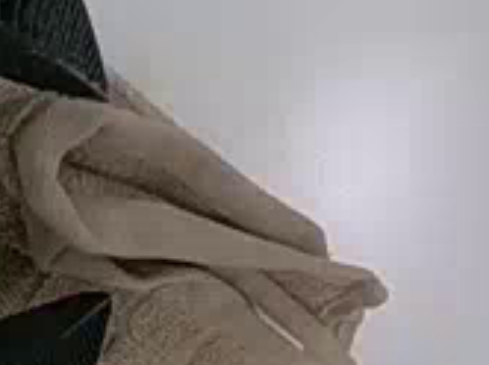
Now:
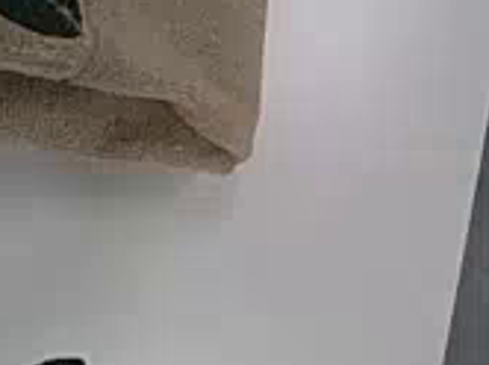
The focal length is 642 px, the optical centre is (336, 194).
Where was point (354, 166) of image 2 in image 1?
out of view
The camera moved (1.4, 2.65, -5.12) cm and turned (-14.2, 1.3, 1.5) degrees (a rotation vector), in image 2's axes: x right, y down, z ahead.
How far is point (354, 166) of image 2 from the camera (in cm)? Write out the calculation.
Same point in image 1: out of view, so can't triangulate
Depth ≈ 40.9 cm
